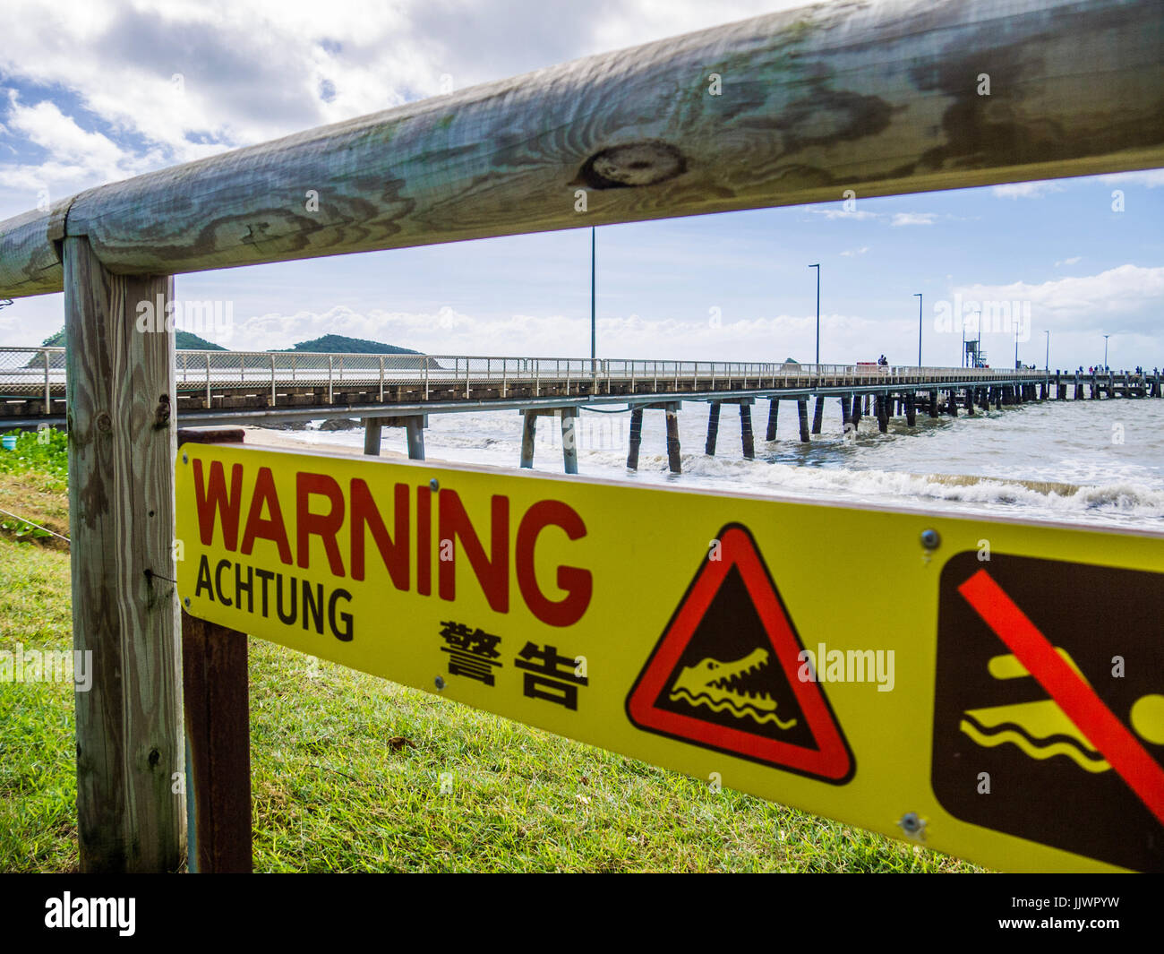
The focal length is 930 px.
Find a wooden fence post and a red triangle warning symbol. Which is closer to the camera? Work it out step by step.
Wooden fence post: pixel (124, 566), depth ~ 110.9 cm
Red triangle warning symbol: pixel (738, 674), depth ~ 73.6 cm
Depths: 73.6 < 110.9
Closer to the camera: red triangle warning symbol
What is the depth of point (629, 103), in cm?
68.4
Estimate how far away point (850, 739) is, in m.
0.689
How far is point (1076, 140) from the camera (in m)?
0.566
